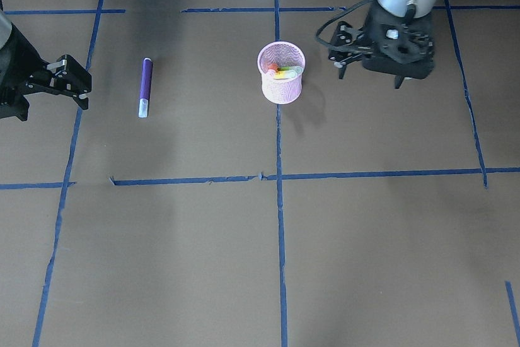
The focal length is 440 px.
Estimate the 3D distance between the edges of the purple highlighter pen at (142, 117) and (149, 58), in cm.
13.0
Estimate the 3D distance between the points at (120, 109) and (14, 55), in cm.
35.5
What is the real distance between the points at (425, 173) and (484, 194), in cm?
11.9
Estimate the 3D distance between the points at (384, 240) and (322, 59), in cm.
40.1
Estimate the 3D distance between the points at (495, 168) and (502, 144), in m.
0.057
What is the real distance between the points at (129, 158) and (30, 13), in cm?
43.1
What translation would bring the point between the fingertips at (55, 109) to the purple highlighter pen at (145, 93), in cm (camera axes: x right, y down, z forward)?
6.0, -4.1, 21.2
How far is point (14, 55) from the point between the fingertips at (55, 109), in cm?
15.7
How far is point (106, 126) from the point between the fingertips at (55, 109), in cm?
19.0
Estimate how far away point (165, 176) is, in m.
0.825
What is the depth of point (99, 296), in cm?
73.6
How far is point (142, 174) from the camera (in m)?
0.824
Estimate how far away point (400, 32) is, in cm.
55.6
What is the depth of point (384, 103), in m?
0.910
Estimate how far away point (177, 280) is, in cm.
75.4
